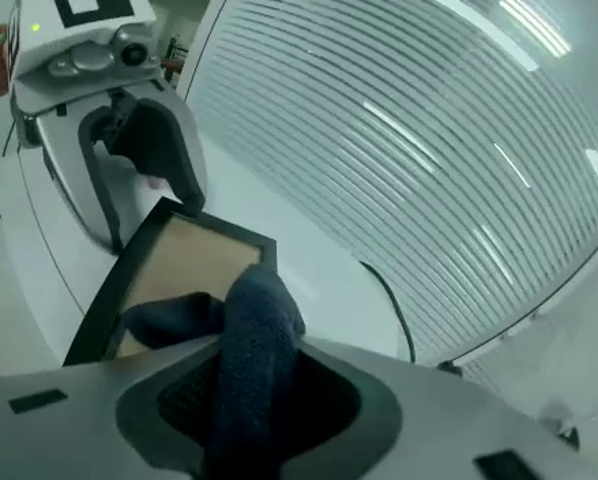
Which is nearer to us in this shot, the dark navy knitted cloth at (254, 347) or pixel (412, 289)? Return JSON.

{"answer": "dark navy knitted cloth at (254, 347)"}

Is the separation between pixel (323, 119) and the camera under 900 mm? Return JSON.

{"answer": true}

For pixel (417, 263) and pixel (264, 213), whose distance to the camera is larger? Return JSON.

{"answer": "pixel (417, 263)"}

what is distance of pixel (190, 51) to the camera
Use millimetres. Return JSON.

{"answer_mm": 388}

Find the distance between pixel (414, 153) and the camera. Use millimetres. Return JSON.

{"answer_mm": 375}

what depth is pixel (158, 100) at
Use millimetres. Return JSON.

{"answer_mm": 111}

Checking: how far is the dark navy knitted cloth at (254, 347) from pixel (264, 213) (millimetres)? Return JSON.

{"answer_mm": 187}

